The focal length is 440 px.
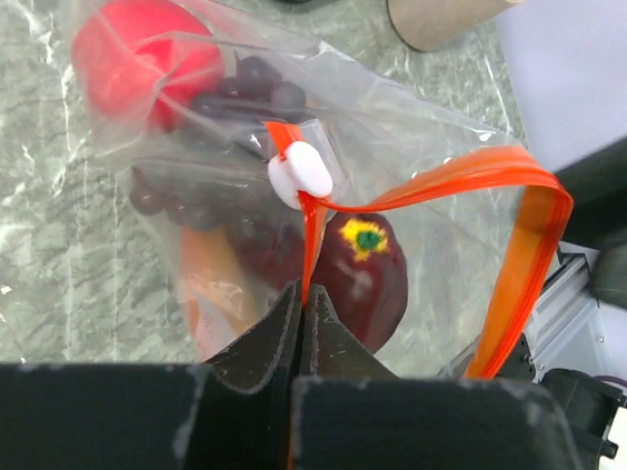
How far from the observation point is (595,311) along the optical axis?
2.126 ft

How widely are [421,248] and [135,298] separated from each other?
11.44 inches

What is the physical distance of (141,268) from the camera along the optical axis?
322 millimetres

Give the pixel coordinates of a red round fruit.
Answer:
[139, 56]

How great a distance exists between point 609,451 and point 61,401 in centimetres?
45.0

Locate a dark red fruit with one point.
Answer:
(361, 272)

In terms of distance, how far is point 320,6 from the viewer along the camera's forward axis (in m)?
0.414

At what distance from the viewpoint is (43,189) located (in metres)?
0.293

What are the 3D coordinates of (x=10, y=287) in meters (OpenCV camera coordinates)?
(-0.194, 0.034, 0.281)

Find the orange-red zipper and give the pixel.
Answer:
[461,183]

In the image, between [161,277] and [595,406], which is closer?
[161,277]

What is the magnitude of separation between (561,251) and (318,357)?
2.156ft

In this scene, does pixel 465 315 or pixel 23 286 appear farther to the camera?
pixel 465 315

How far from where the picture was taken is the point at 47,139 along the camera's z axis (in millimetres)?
295

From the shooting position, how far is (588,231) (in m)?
0.126

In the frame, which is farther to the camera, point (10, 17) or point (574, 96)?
point (574, 96)

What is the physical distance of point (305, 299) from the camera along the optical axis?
0.417 ft

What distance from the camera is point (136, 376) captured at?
0.111ft

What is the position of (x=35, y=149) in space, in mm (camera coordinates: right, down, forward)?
(-184, -57, 291)

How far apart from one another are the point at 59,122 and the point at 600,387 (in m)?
0.493
